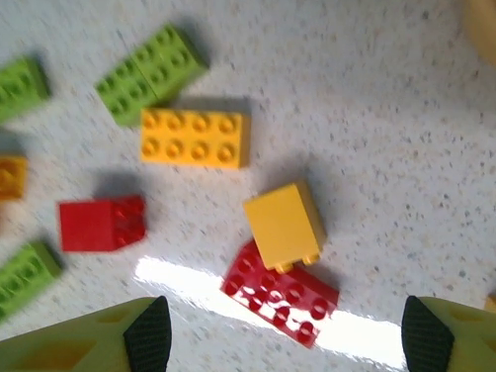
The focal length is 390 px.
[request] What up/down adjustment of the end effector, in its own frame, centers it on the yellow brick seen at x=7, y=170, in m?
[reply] You'd move 0.043 m down.
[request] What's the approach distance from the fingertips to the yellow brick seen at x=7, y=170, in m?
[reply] Looks like 0.167 m.
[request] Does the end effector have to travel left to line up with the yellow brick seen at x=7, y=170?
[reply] yes
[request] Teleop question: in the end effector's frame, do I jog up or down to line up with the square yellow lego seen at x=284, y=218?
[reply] Move the gripper down.
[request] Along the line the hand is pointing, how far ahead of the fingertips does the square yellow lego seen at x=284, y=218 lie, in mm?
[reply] About 103 mm along the axis.
